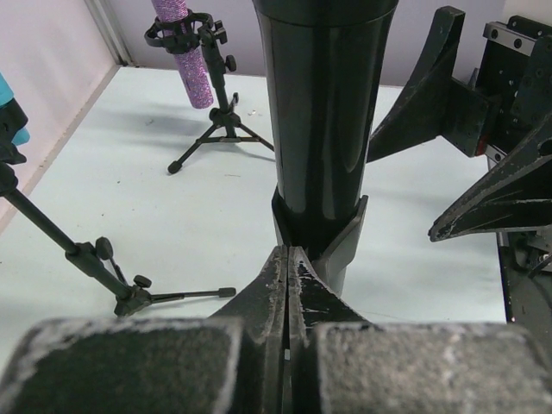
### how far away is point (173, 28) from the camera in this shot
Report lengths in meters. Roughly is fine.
0.50 m.

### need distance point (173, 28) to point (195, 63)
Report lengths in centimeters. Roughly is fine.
5 cm.

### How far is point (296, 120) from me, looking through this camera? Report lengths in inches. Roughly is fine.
4 in.

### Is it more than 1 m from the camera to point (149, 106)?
No.

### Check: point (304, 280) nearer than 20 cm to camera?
Yes.

